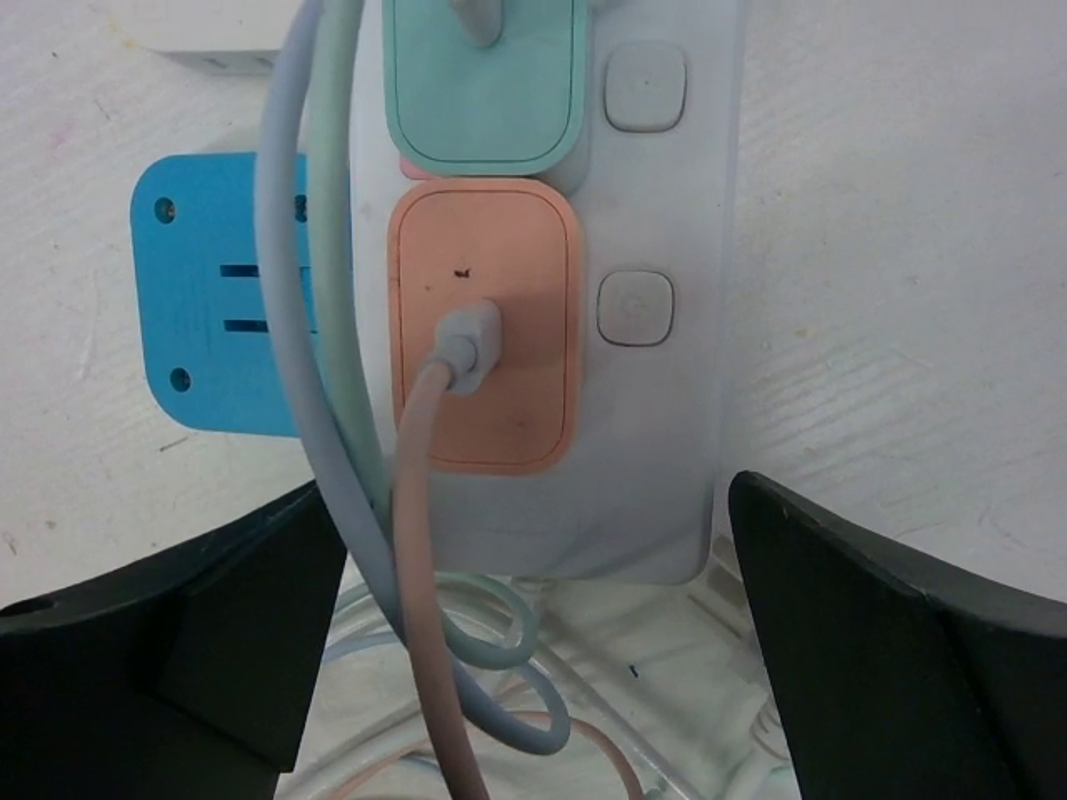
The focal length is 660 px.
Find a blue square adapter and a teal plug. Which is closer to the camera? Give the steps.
Blue square adapter: at (209, 359), depth ≈ 15.6 cm
Teal plug: at (479, 104), depth ≈ 10.8 cm
Comparison: 10.8 < 15.6
Answer: teal plug
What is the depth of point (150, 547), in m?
0.188
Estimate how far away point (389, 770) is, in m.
0.195
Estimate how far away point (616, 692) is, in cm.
18.3
